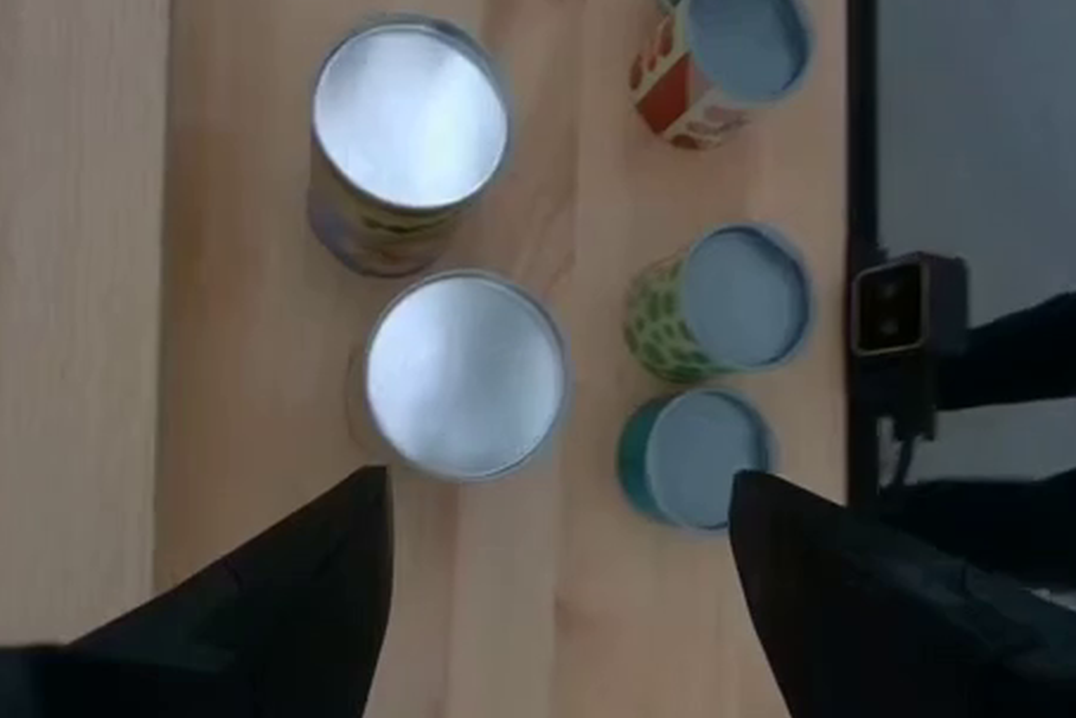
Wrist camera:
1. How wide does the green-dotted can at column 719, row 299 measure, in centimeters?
8.0 cm
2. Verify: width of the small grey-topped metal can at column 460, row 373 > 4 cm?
yes
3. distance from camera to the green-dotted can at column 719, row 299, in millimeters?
320 mm
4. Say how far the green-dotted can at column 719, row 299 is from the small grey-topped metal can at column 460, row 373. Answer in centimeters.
13.1 cm
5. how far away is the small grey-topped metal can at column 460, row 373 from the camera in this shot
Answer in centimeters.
24.5 cm
